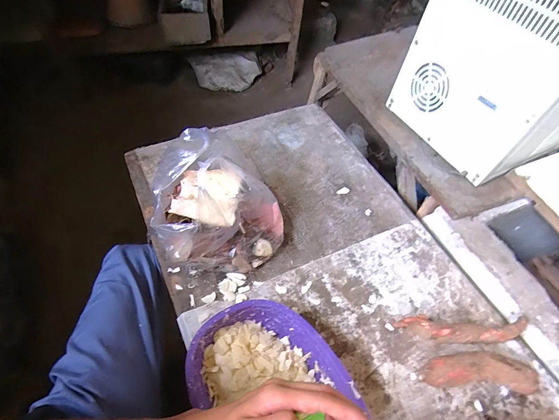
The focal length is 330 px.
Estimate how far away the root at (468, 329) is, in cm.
57.5
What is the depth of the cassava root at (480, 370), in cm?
53.6
